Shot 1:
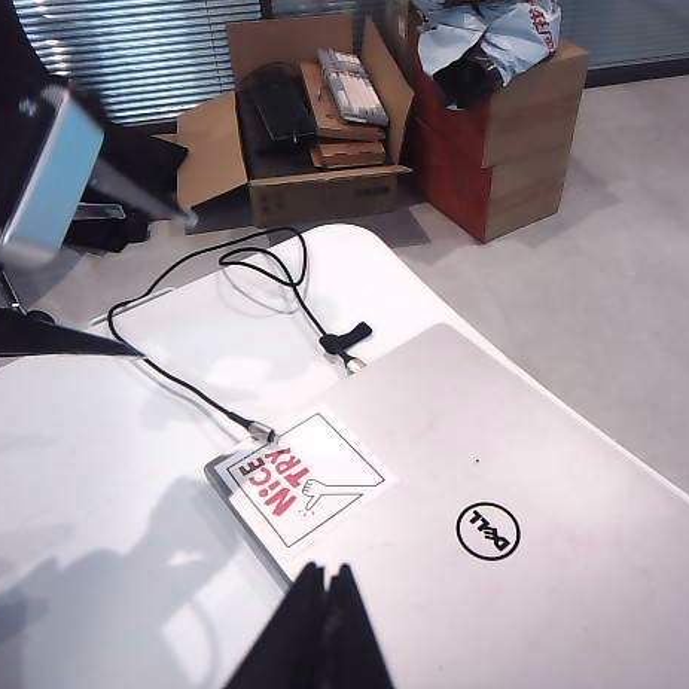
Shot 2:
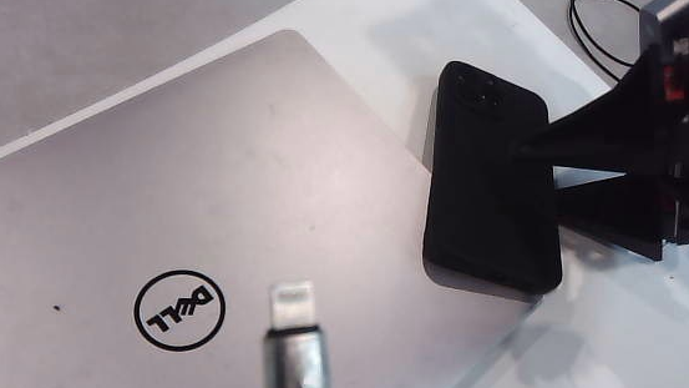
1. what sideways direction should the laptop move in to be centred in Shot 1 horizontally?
left
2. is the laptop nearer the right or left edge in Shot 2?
left
